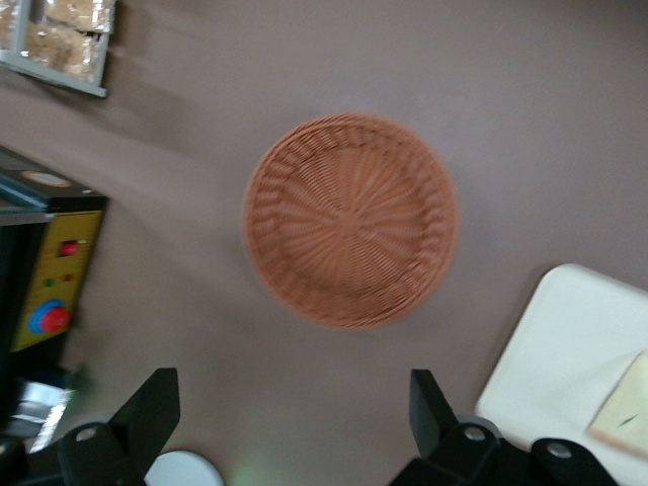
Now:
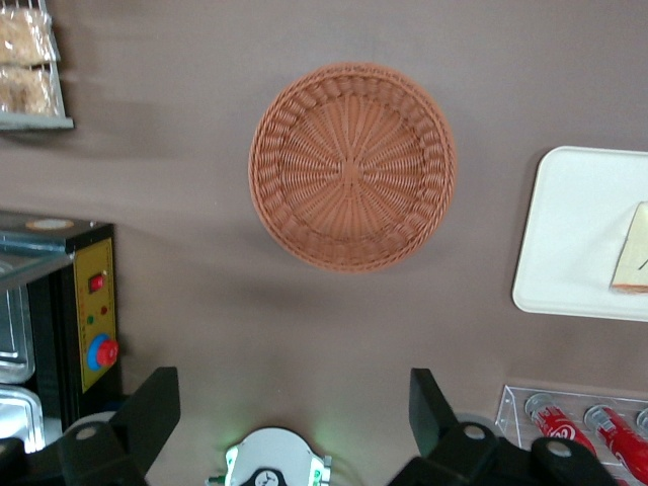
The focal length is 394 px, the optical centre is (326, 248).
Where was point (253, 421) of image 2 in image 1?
[175, 440]
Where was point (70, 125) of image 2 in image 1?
[102, 94]
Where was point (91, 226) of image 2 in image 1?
[84, 193]
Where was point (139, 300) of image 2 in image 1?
[107, 278]
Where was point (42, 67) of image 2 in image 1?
[94, 35]
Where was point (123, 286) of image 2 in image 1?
[97, 260]
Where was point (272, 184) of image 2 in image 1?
[268, 210]
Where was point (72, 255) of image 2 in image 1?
[51, 215]
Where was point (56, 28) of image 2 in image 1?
[120, 5]
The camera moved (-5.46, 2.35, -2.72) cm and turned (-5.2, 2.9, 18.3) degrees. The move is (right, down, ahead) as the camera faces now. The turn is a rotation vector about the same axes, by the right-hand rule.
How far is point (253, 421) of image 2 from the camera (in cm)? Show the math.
Same point in image 1: (175, 440)
Lens distortion: small
With the camera's turn undone = (175, 440) rotated by (5.2, -2.9, -18.3) degrees = (220, 440)
Parallax in x = 220 - 253 = -33 px
Pixels from centre = 220 - 326 = -106 px
Depth = (focal length * move right - pixels from centre * move ahead) / parallax = (394 * (-5.46) - (-106) * (-2.72)) / (-33) = (-2151.24 - 288.32) / (-33) = -2439.56 / (-33) = 73.9 cm
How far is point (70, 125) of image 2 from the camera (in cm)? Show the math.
Same point in image 1: (102, 94)
Lens distortion: small
With the camera's turn undone = (102, 94) rotated by (5.2, -2.9, -18.3) degrees = (21, 134)
Parallax in x = 21 - 70 = -49 px
Pixels from centre = 21 - 326 = -305 px
Depth = (focal length * move right - pixels from centre * move ahead) / parallax = (394 * (-5.46) - (-305) * (-2.72)) / (-49) = (-2151.24 - 829.6) / (-49) = -2980.84 / (-49) = 60.8 cm
